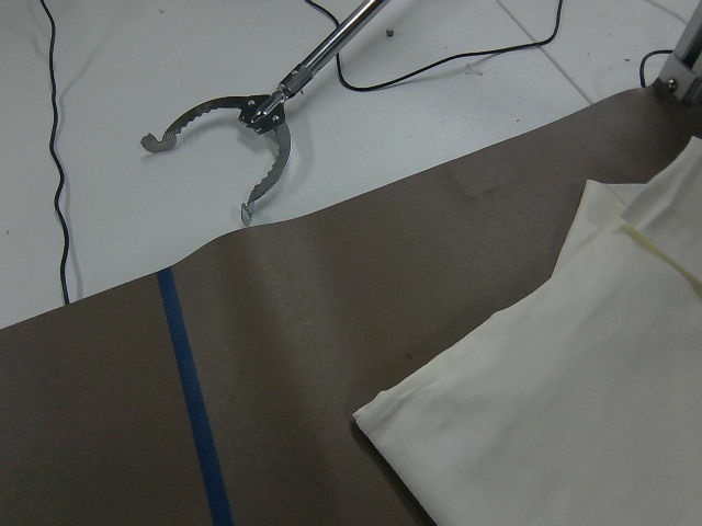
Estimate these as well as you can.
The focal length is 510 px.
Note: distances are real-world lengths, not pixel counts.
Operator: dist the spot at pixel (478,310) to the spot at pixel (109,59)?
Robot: 54.6 cm.
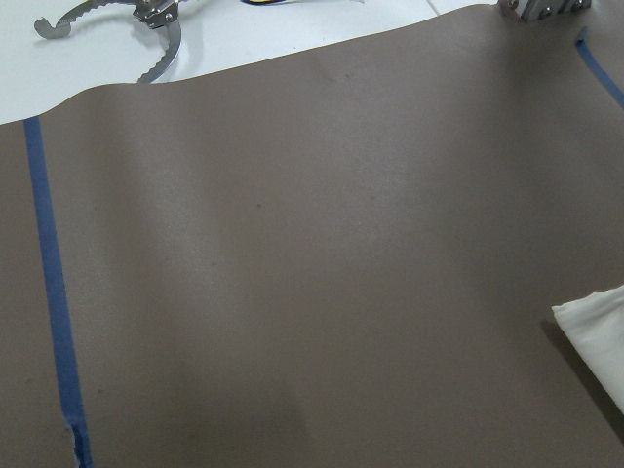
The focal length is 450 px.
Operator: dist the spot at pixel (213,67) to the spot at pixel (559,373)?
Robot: 41.3 cm.
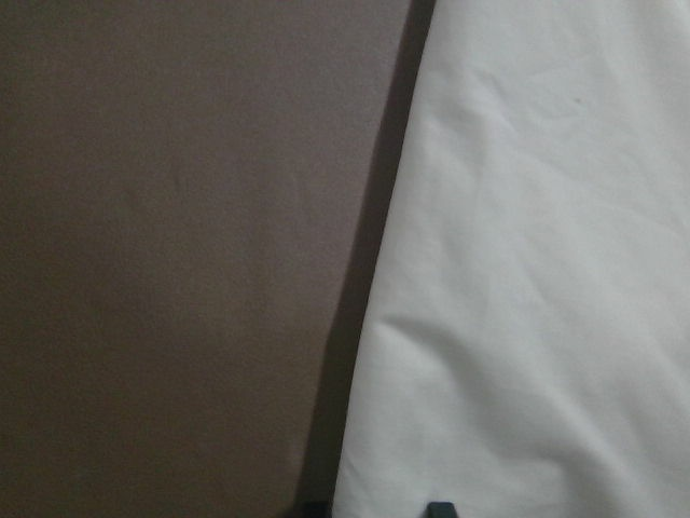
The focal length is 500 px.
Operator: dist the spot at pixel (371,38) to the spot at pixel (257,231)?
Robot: 7.6 cm.
